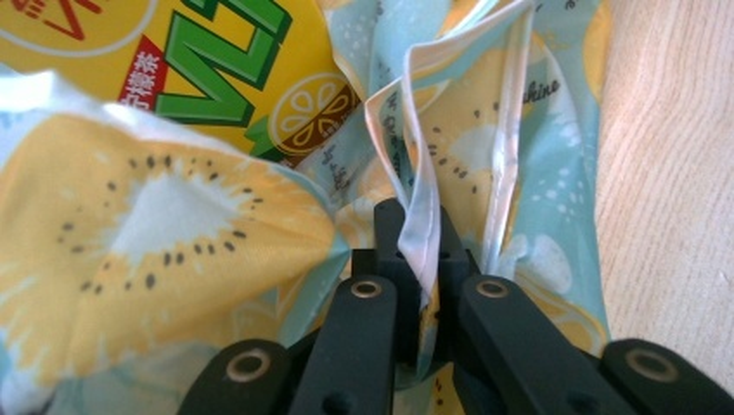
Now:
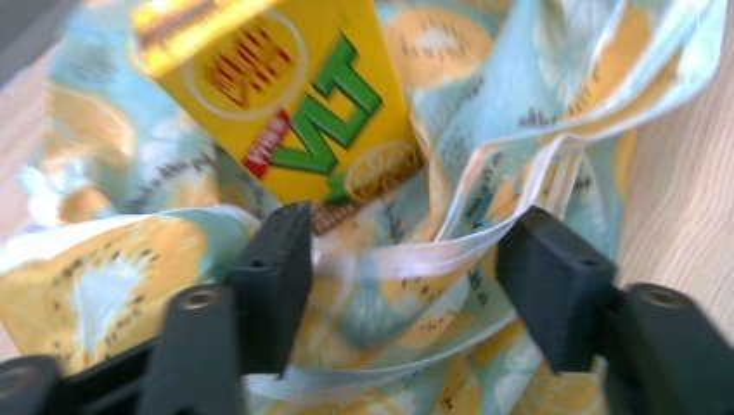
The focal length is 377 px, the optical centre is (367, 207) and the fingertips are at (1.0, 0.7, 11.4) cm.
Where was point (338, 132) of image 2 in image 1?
[240, 65]
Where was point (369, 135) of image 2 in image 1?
[286, 67]
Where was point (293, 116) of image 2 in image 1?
[167, 49]
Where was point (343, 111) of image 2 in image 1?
[239, 35]
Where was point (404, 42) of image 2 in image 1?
out of view
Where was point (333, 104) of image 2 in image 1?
[221, 26]
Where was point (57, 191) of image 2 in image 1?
out of view
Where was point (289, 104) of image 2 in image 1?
[156, 31]
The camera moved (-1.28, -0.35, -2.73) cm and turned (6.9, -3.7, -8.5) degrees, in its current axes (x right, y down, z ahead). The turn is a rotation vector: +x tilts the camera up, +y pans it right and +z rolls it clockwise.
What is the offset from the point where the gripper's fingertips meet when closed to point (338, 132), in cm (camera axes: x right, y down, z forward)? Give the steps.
Match in image 1: (240, 65)
Lens distortion: small
Without the rotation = (240, 65) rotated by (-6.9, 3.7, 8.5) degrees = (289, 102)
Shift in x = 289 - 338 = -49 px
Pixels from centre = 289 - 367 = -78 px
Depth = (focal length × move right - pixels from centre × move ahead) / shift = (377 × (-1.28) - (-78) × (-2.73)) / (-49) = (-482.56 - 212.94) / (-49) = -695.5 / (-49) = 14.2 cm
Right of the camera = (x - centre x) × depth / focal length = (338 - 367) × 14.2 / 377 = -1.1 cm
Down from the camera = (y - centre y) × depth / focal length = (132 - 207) × 14.2 / 377 = -2.8 cm
From the fingertips = (right, down, depth) - fingertips = (-1.1, -2.8, 14.2) - (1.0, 0.7, 11.4) = (-2.1, -3.5, 2.8) cm
Between the fingers? no
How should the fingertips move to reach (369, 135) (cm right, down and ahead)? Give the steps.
Match in image 1: (286, 67)
Lens distortion: small
Without the rotation = (286, 67) rotated by (-6.9, 3.7, 8.5) degrees = (331, 110)
Shift in x = 331 - 369 = -38 px
Pixels from centre = 331 - 367 = -36 px
Depth = (focal length × move right - pixels from centre × move ahead) / shift = (377 × (-1.28) - (-36) × (-2.73)) / (-38) = (-482.56 - 98.28) / (-38) = -580.84 / (-38) = 15.3 cm
Right of the camera = (x - centre x) × depth / focal length = (369 - 367) × 15.3 / 377 = 0.1 cm
Down from the camera = (y - centre y) × depth / focal length = (135 - 207) × 15.3 / 377 = -2.9 cm
From the fingertips = (right, down, depth) - fingertips = (0.1, -2.9, 15.3) - (1.0, 0.7, 11.4) = (-0.9, -3.6, 3.9) cm
Between the fingers? no
